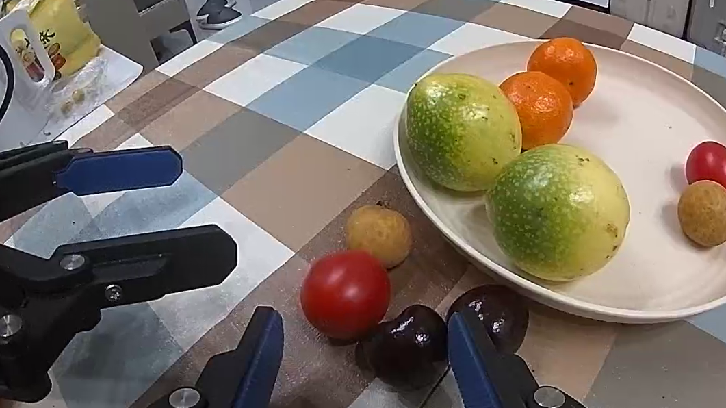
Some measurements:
(1) Pushing the white plate @ (642,117) leftward: does that bring it nearer the image centre?
Solution: Yes.
(2) After a vertical flip of this frame, where would the white plate @ (642,117) appear: left or right?
Solution: Right.
